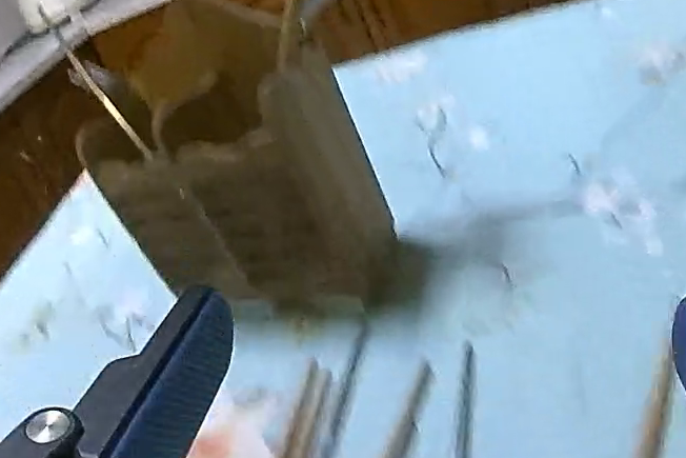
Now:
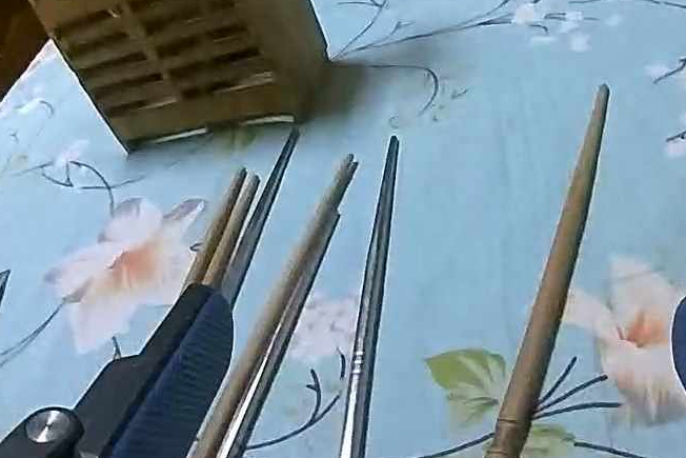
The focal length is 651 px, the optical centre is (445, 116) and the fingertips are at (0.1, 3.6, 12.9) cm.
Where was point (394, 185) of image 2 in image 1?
[471, 400]
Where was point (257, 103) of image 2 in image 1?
[325, 289]
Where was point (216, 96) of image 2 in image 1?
[283, 279]
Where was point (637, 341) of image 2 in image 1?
out of view
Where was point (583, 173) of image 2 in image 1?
[657, 401]
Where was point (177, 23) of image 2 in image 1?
[242, 211]
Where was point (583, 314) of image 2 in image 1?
out of view
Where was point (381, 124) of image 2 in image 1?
[455, 326]
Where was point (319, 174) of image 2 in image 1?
[394, 379]
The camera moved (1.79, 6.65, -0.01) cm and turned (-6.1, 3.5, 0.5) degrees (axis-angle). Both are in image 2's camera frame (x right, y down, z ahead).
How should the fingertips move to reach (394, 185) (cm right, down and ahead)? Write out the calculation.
Same point in image 1: (471, 400)
Lens distortion: too large to triangulate
Estimated depth ≈ 28.0 cm
Right of the camera = (x − centre x) × depth / focal length = (394 − 445) × 28.0 / 651 = -2.2 cm
Down from the camera = (y − centre y) × depth / focal length = (185 − 116) × 28.0 / 651 = 3.0 cm
Offset = (right, down, depth) − fingertips = (-2.2, 3.0, 28.0) − (0.1, 3.6, 12.9) = (-2.3, -0.6, 15.1) cm
If I closed now, would that point be between the fingertips? no
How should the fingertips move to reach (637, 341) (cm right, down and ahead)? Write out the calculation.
Same point in image 1: out of view, so can't triangulate
Estimated depth ≈ 18.4 cm
Right of the camera ≈ 5.8 cm
Down from the camera ≈ 6.9 cm
Offset = (right, down, depth) − fingertips = (5.8, 6.9, 18.4) − (0.1, 3.6, 12.9) = (5.7, 3.3, 5.5) cm
If I closed now, would that point be between the fingertips? no
